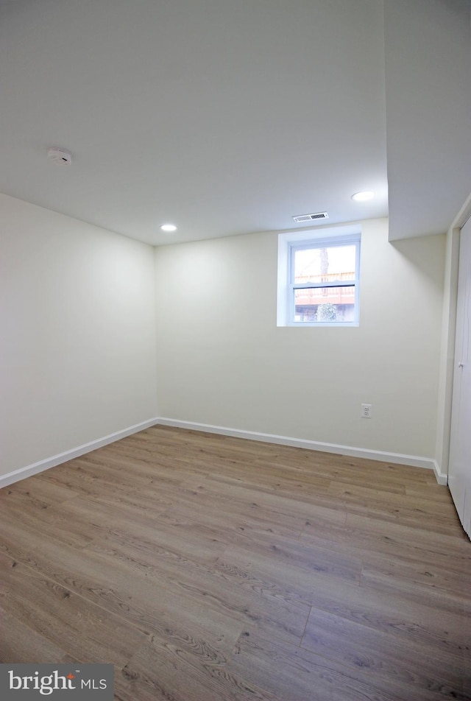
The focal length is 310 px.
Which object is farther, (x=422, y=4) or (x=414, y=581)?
(x=414, y=581)

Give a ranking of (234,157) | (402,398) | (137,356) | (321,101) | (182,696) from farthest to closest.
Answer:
(137,356), (402,398), (234,157), (321,101), (182,696)

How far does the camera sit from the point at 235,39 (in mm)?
1160

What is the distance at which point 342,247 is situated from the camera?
347cm

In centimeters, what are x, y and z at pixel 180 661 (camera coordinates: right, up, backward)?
(-22, -125, -124)

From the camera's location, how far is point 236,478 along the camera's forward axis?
2781 millimetres

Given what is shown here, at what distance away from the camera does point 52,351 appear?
2994mm

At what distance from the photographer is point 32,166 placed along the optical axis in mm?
2092

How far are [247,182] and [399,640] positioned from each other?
109 inches

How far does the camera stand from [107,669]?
120cm

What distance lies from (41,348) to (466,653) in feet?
11.4

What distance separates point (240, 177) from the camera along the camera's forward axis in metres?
2.23

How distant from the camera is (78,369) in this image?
3250 millimetres

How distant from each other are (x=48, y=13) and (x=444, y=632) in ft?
9.51

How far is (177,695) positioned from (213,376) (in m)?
2.96

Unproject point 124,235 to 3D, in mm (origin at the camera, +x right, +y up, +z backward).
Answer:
(-1332, 1385, -3689)

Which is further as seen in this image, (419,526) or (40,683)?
(419,526)

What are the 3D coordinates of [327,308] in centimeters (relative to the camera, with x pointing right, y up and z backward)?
(105, 48, -350)

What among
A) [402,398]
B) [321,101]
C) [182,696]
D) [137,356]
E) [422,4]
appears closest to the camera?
[422,4]

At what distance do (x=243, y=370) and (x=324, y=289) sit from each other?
1344 mm

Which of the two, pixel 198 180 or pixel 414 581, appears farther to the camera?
pixel 198 180

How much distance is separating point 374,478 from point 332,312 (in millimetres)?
1742

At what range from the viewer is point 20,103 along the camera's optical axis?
150 centimetres
